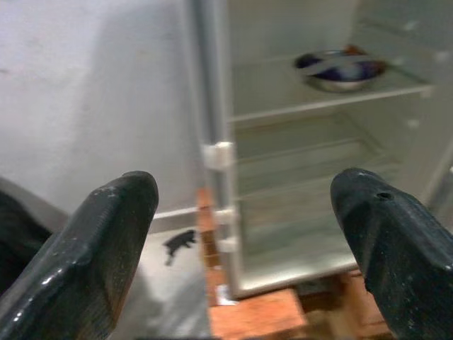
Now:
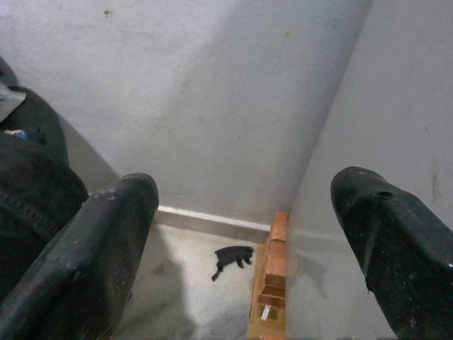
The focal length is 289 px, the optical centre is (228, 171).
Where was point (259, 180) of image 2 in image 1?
[173, 168]
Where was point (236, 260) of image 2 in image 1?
[182, 243]
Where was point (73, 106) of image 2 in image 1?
out of view
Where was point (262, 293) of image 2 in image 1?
[206, 254]
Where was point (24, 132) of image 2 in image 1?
out of view
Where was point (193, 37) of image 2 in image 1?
[77, 71]
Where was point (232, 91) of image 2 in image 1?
[121, 103]
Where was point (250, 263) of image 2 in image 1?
[194, 241]
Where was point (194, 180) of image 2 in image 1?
hidden
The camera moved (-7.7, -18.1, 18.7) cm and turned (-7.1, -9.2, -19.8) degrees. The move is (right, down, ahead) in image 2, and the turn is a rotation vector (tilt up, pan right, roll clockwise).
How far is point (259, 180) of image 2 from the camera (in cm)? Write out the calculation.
Same point in image 1: (173, 168)
Lens distortion: small
Corrected for the turn = (173, 168) rotated by (7.1, 9.2, 19.8) degrees = (229, 122)
Disparity in y = 122 - 180 = -58 px
Pixels from centre = 122 - 171 = -49 px
Depth = (focal length * move down - pixels from centre * move ahead) / disparity = (289 * (-18.1) - (-49) * 18.7) / (-58) = (-5230.9 - (-916.3)) / (-58) = -4314.6 / (-58) = 74.4 cm
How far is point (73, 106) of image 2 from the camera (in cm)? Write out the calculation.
Same point in image 1: out of view, so can't triangulate
Estimated depth: about 66.7 cm
